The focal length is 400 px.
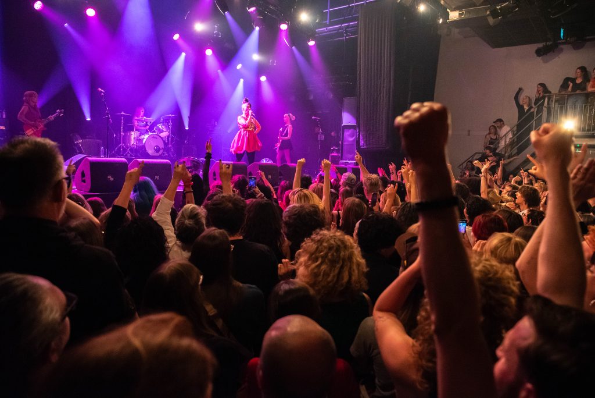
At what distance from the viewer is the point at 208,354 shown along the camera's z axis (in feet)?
2.17

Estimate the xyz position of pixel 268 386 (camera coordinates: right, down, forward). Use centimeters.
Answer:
(-8, 52, 111)

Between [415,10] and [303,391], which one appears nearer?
[303,391]

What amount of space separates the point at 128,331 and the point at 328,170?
3.51m

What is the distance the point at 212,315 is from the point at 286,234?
1265mm

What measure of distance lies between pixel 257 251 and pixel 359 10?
10374 mm

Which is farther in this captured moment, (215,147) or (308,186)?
(215,147)

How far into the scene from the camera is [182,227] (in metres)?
2.45

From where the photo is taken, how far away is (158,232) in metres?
2.01

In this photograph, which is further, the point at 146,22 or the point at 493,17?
the point at 146,22

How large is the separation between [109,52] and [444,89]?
1032cm

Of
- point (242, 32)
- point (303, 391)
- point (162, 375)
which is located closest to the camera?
point (162, 375)

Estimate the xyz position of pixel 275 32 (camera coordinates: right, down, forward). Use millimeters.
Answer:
(-730, -5579, 13367)

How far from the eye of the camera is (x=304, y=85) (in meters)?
14.7

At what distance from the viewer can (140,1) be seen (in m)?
11.2

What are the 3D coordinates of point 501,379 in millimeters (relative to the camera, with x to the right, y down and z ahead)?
(393, 347, 767)

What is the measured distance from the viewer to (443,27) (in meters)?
12.9

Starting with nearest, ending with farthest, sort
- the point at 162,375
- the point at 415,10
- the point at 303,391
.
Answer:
the point at 162,375, the point at 303,391, the point at 415,10

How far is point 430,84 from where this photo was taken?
13.1m

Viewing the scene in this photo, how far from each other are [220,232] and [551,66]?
13.2m

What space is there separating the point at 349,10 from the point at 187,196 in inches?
404

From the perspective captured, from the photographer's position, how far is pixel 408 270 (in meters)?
1.25

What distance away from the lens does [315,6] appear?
12.0 metres
